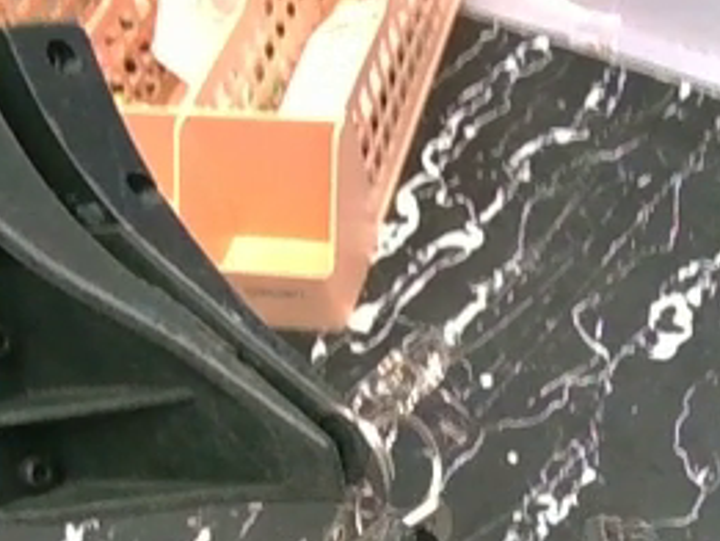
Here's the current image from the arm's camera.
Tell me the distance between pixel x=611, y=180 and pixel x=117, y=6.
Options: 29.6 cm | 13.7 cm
29.6 cm
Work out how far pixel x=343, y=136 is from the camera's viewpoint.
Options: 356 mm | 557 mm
557 mm
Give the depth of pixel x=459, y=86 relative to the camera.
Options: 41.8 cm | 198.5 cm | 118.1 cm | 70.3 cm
70.3 cm
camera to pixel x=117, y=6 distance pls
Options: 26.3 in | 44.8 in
26.3 in
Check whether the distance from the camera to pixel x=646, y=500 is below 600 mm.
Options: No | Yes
Yes
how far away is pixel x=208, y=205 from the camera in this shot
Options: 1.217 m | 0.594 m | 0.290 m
0.594 m
